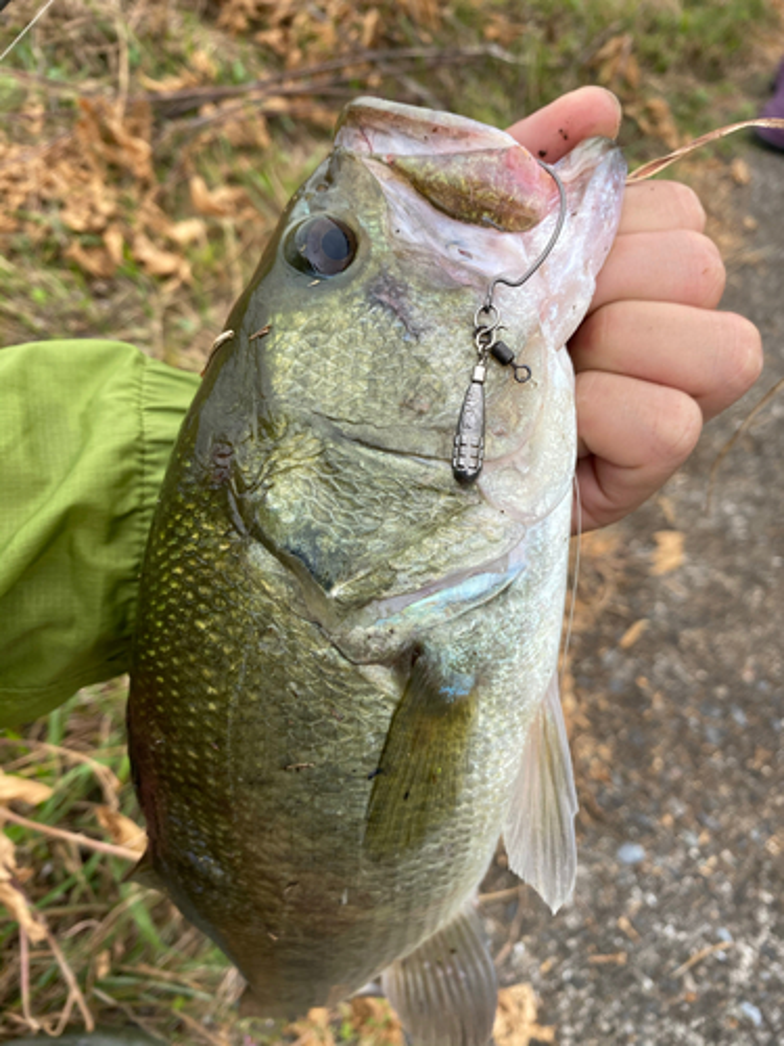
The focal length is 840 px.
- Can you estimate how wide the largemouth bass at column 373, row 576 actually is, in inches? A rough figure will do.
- Maybe 4in.
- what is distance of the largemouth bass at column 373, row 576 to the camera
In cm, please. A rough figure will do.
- I'd say 20cm.
